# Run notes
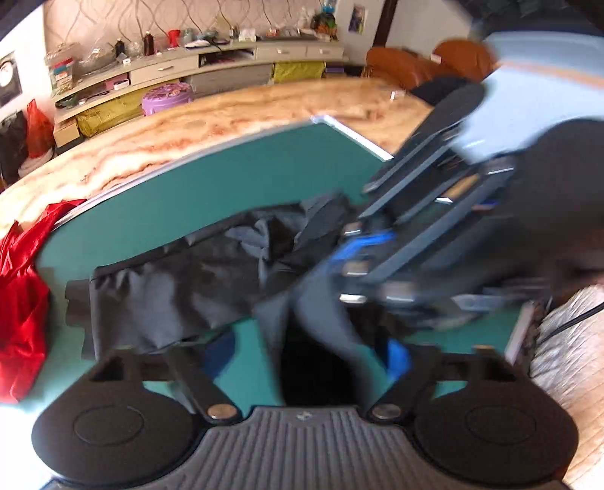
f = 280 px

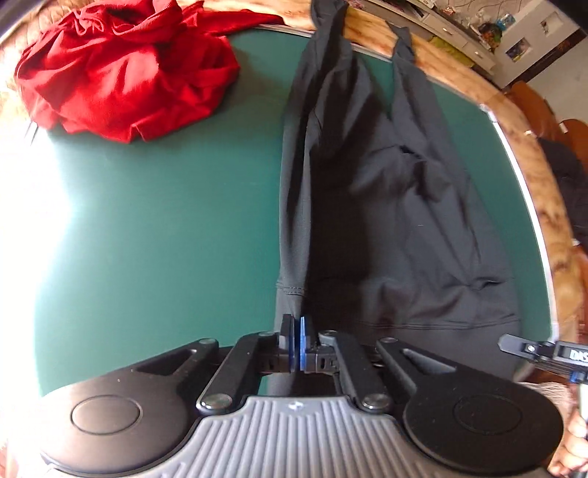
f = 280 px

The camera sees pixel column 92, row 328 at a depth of 17.6 cm.
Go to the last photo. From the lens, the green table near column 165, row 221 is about 22.1 cm away.
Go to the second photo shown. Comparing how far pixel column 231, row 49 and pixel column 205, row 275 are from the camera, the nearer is pixel column 205, row 275.
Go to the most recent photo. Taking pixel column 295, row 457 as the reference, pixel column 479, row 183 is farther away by 31.0 cm.
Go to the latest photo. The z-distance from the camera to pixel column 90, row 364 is 16.5 cm.
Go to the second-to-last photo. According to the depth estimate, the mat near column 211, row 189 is 37.3 cm from the camera.
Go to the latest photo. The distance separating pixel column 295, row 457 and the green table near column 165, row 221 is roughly 22.2 cm.
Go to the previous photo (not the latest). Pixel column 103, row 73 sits 102.8 cm from the camera.
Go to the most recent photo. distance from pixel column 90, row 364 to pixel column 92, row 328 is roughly 3.1 cm
